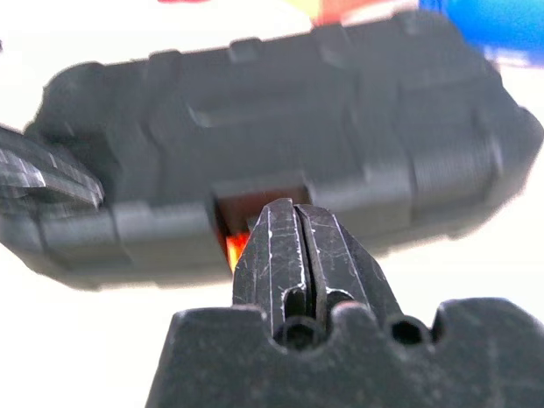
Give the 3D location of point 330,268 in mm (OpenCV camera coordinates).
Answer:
(11, 12, 65)

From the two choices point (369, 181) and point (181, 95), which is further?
point (181, 95)

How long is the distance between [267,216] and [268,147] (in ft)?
0.203

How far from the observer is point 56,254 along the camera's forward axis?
0.454 feet

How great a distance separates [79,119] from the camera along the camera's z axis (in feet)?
0.538

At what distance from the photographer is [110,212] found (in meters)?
0.128

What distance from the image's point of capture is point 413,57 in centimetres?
16.9

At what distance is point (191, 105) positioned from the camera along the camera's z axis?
0.163 meters

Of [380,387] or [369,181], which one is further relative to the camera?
[369,181]

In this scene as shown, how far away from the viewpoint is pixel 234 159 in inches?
5.47

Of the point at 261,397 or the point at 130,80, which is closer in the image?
the point at 261,397

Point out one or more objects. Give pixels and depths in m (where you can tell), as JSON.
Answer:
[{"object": "orange latch", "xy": [236, 249]}, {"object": "case", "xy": [282, 126], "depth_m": 0.148}]

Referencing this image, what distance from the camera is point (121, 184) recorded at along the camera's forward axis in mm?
135

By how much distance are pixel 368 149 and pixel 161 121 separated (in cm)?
9.2

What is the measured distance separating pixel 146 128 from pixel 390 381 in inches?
5.74

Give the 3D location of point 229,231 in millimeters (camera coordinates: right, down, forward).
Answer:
(-17, 11, 142)

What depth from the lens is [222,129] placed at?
15.1 cm
